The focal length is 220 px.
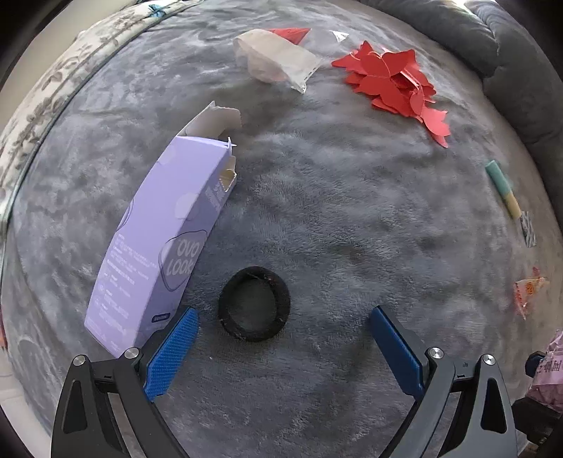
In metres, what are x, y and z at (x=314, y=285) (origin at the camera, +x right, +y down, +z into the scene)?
(0.017, 0.022, 0.111)

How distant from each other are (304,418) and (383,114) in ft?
0.73

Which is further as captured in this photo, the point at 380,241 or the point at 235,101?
the point at 235,101

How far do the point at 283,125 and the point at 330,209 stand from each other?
2.71 inches

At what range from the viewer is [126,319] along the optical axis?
7.0 cm

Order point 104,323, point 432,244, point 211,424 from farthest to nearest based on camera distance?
point 432,244, point 211,424, point 104,323

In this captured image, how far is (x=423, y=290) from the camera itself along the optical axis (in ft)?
0.37

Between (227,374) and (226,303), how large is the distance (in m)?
0.04

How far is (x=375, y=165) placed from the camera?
0.422 ft

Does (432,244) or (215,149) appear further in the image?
(432,244)

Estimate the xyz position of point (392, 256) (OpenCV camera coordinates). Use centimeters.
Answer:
(6.6, 0.7, 11.6)

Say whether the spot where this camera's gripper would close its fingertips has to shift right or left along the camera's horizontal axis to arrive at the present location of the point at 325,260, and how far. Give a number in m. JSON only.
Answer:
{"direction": "right", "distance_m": 0.024}

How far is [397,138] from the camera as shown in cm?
13.6

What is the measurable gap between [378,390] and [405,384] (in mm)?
47

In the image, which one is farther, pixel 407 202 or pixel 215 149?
pixel 407 202

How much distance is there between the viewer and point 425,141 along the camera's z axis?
0.452ft

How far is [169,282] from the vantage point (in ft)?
0.28

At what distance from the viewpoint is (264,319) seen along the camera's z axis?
105 millimetres

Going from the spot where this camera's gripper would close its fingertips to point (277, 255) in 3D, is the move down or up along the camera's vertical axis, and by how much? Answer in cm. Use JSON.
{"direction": "up", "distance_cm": 2.9}

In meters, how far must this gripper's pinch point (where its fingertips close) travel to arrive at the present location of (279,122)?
0.12

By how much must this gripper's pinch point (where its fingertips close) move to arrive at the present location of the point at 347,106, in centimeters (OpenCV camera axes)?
(5.2, -14.3, 1.0)

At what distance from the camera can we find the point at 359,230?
118mm

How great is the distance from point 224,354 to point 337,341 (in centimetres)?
6.0

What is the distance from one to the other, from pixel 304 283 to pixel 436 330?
0.317 feet

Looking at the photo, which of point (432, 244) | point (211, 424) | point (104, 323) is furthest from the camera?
point (432, 244)

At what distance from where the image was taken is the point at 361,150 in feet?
0.43

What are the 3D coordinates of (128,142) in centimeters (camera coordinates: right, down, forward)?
(-12.4, -8.2, 12.9)
